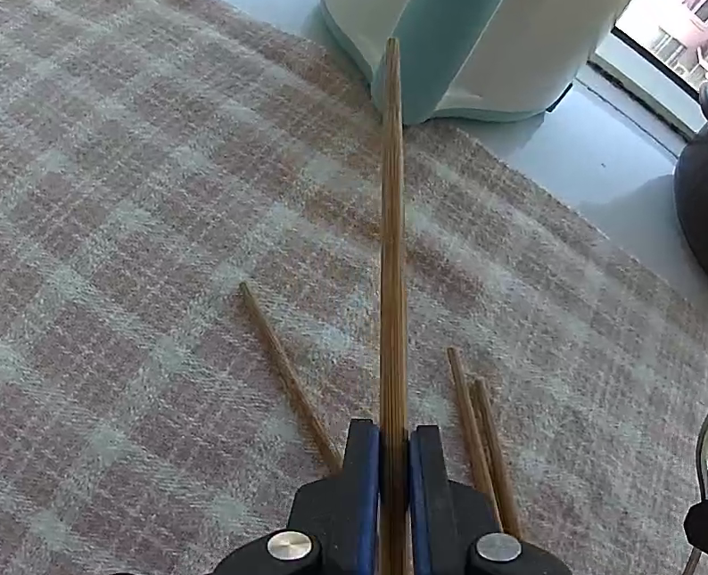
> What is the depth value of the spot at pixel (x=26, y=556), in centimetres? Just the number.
14.5
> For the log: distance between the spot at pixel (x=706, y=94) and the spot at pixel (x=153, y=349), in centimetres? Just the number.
34.3
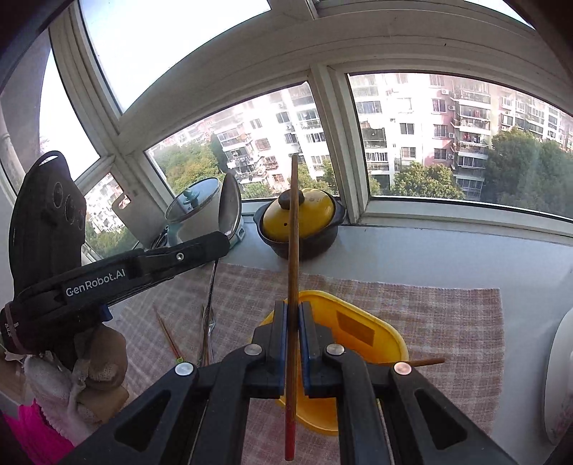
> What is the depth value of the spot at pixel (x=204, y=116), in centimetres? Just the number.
42.0
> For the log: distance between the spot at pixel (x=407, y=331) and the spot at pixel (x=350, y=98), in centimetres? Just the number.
40.3
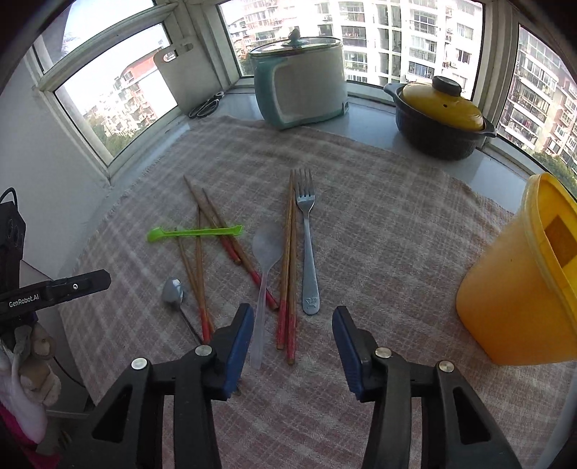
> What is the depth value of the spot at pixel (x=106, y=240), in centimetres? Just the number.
32.1
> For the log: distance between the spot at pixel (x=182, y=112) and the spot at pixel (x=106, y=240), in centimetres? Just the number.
42.1
